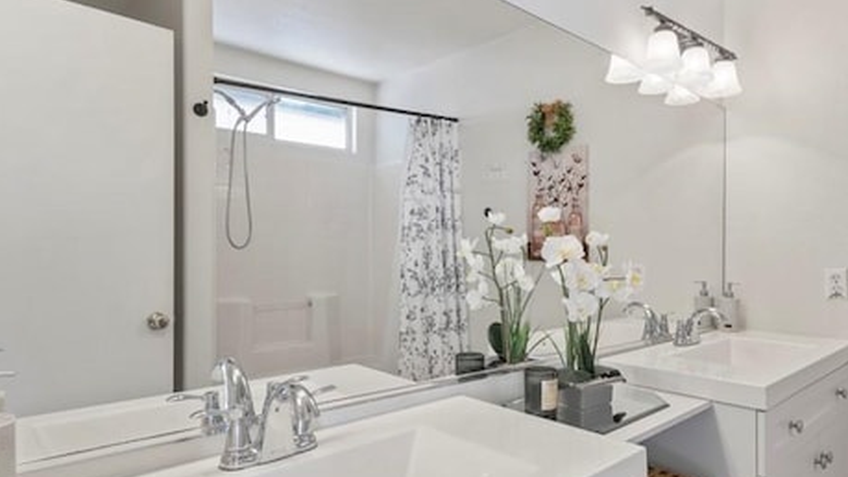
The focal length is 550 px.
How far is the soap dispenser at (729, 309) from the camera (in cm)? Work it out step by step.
Edge pixels: (728, 281), (732, 330)
Physical size ~ 19.9 cm
Size in pixels = sqrt((732 - 728)**2 + (330 - 281)**2) = 49 px
Distance from the camera = focal length * physical size / size in pixels = 550 * 19.9 / 49 = 223.4 cm
